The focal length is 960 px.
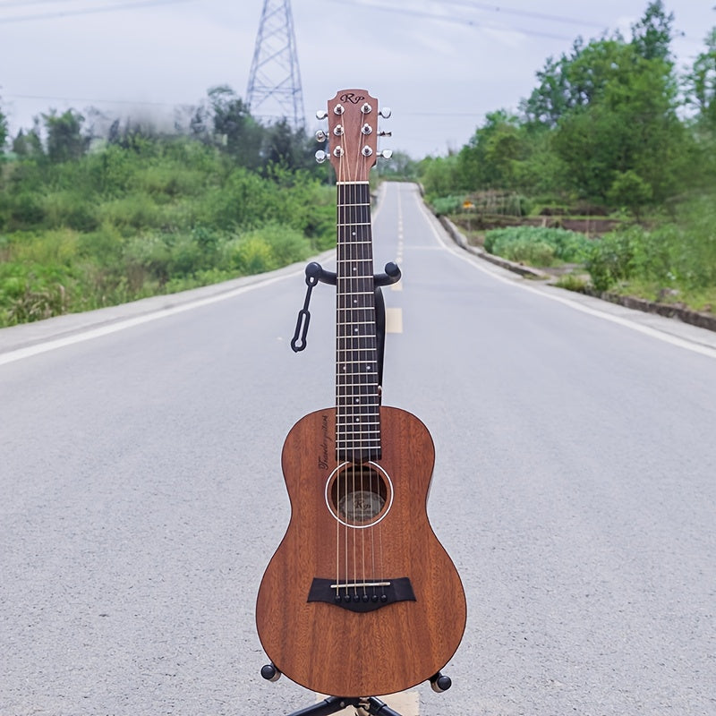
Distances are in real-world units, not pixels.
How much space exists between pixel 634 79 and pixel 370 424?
242 ft

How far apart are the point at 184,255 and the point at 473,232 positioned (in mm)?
23239

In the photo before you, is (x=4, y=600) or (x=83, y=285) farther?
(x=83, y=285)

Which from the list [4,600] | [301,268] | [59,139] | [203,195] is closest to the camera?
[4,600]

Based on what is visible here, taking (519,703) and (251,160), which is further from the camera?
(251,160)

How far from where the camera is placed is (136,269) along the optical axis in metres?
37.2

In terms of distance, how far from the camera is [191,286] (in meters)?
25.6

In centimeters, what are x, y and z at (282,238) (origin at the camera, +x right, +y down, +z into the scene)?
(-299, -472, 3794)

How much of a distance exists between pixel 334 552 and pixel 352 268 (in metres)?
0.73

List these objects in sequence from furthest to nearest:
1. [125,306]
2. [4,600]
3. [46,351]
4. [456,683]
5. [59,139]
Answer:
[59,139], [125,306], [46,351], [4,600], [456,683]

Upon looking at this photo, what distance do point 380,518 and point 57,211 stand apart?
5928 centimetres

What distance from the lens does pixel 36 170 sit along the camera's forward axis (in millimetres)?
66375

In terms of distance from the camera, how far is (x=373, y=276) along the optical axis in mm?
2553

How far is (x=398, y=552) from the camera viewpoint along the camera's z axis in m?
2.40

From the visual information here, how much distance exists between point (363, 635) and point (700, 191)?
1276 inches

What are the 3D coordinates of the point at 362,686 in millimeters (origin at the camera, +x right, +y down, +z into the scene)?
(10, 785, 2299)

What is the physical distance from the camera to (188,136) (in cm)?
7294

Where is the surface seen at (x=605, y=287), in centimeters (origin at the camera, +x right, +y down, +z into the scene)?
(452, -128, 1755)

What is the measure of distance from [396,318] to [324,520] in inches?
444

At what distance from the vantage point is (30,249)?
33688 millimetres

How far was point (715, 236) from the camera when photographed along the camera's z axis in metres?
13.9

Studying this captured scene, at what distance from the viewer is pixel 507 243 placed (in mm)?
36719

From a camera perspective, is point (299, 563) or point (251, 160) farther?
point (251, 160)
